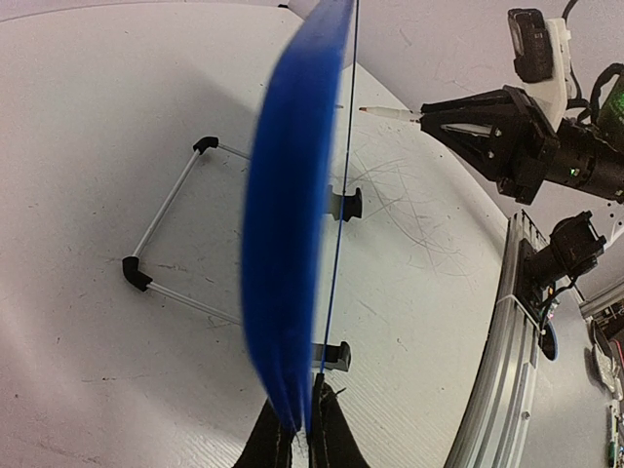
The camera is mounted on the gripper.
How far does the surface at (x=464, y=390) lie from the point of view of this shot, in centimeters? A rough figure will do. 29
What's the distance to the surface at (x=150, y=377) from the camera position, in centimeters? A rough figure will do. 17
The surface at (x=150, y=377) from the surface at (x=530, y=89), distance, in centimeters? A rough figure will do. 33
camera to the surface at (x=471, y=255) longer than camera to the surface at (x=530, y=89)? Yes.
Distance of the surface at (x=464, y=390) relative to the surface at (x=433, y=423), in centimeters? A rough figure will do. 7
The surface at (x=536, y=337) and the surface at (x=433, y=423): which is further from the camera? surface at (x=536, y=337)
What depth does the camera see the surface at (x=455, y=409) at, in centimeters? A rough figure will do. 27
Q: distance between the surface at (x=455, y=409) and the surface at (x=536, y=337), in centimeters? A rough figure will do. 24
